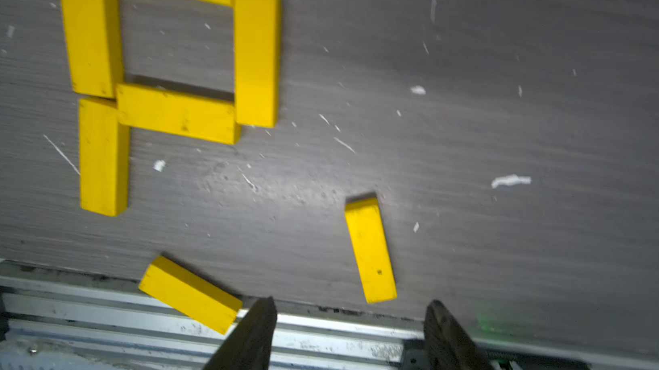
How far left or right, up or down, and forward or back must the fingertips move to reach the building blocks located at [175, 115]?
14.7 centimetres to the left / 2.1 centimetres up / 14.0 centimetres forward

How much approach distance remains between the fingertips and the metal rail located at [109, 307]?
12.0 centimetres

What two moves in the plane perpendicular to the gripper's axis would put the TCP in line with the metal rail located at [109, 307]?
26.1 centimetres to the left / 16.6 centimetres down

